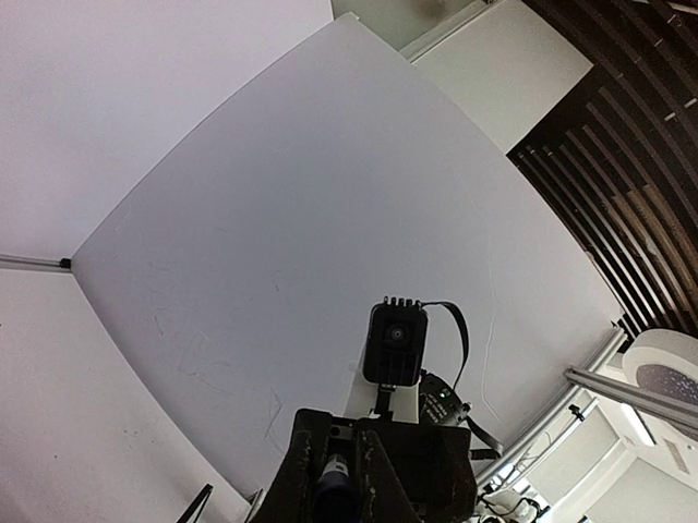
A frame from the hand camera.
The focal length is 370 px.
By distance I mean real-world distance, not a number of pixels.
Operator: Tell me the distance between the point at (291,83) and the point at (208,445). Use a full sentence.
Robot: Taking depth into account, the point at (291,83) and the point at (208,445) are 869 millimeters apart.
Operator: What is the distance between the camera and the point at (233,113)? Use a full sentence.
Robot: The z-distance from the camera to the point at (233,113) is 823 millimeters.
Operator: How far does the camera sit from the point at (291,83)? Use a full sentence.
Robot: Seen from the camera, the point at (291,83) lies at a depth of 824 millimeters.
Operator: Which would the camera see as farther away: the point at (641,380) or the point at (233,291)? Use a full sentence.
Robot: When the point at (641,380) and the point at (233,291) are compared by camera distance, the farther is the point at (641,380).
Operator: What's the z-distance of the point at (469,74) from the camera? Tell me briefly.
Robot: The point at (469,74) is at a depth of 1385 millimeters.
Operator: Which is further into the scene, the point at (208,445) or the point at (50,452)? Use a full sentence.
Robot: Between the point at (208,445) and the point at (50,452), the more distant from the lens is the point at (208,445).
